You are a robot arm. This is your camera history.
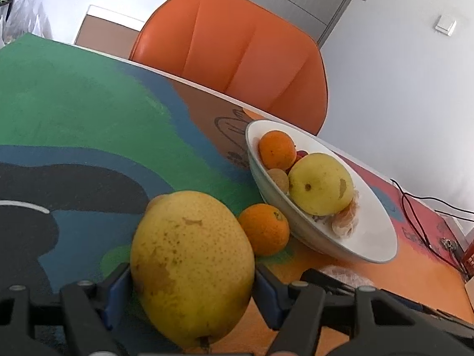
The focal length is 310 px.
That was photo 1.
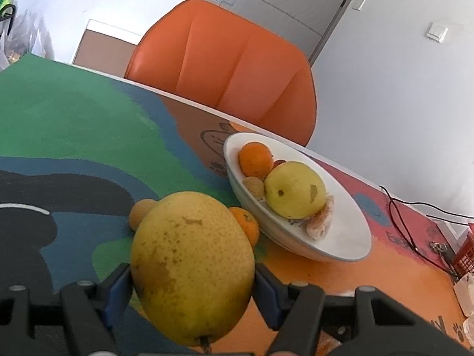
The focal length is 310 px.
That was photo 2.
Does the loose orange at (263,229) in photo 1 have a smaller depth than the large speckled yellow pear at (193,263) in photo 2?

no

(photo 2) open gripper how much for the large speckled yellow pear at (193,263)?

0.053m

